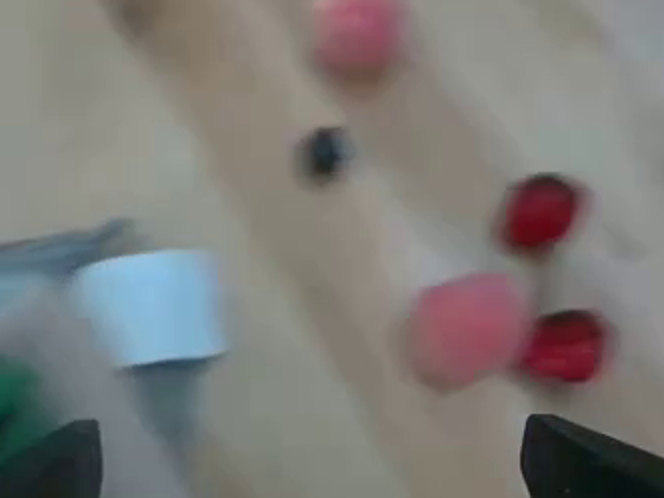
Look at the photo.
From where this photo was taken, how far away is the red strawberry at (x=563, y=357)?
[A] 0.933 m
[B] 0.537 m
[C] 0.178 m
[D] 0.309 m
[C] 0.178 m
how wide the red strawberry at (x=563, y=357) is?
0.019 m.
